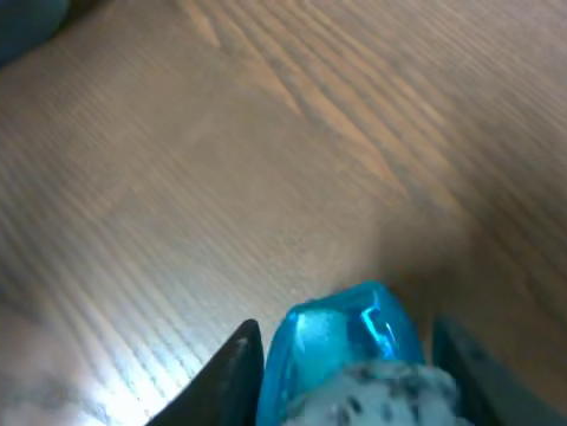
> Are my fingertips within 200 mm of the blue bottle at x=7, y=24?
no
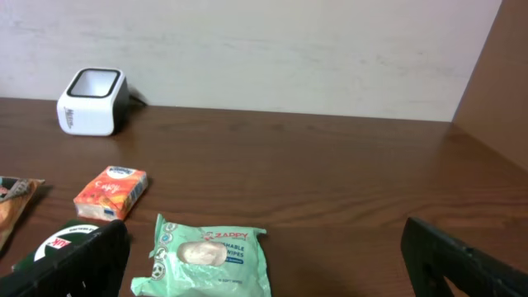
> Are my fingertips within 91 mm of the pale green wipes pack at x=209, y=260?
no
